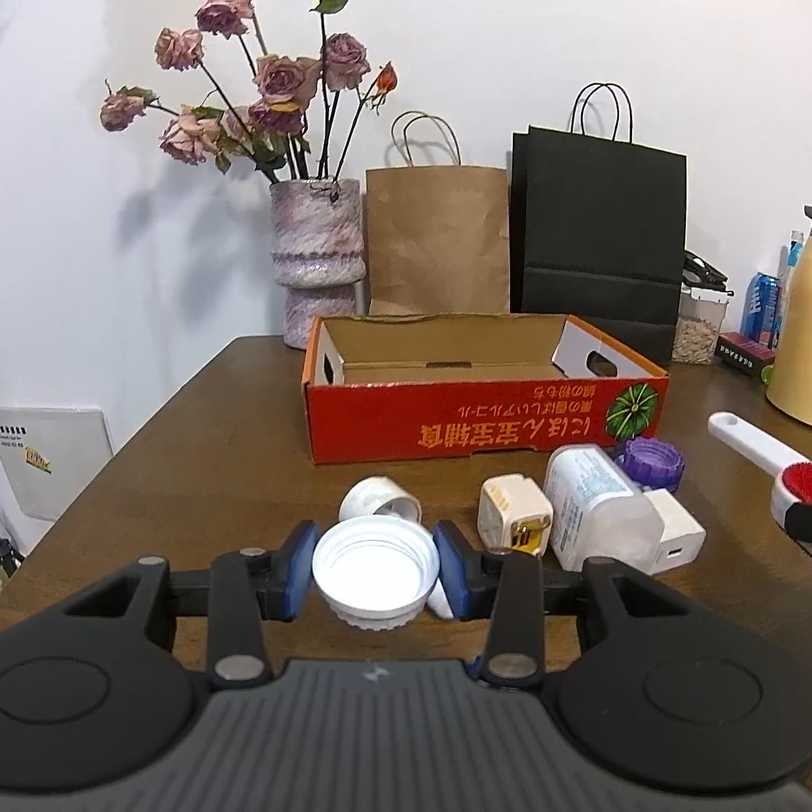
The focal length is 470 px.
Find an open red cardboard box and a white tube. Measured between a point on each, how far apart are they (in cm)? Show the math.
Open red cardboard box: at (481, 425), depth ≈ 37.2 cm
White tube: at (381, 497), depth ≈ 26.5 cm
Gap across the image ≈ 9.1 cm
Depth gap = 37.2 − 26.5 = 10.7 cm
Total distance = √(gap across the image² + depth gap²) = √(9.1² + 10.7²) = 14.0 cm
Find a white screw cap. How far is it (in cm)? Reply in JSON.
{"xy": [376, 572], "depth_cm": 13.3}
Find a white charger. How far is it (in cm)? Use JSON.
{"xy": [674, 538], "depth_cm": 23.9}
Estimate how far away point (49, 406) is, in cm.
86.0
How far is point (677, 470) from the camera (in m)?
0.318
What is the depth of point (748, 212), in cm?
59.3
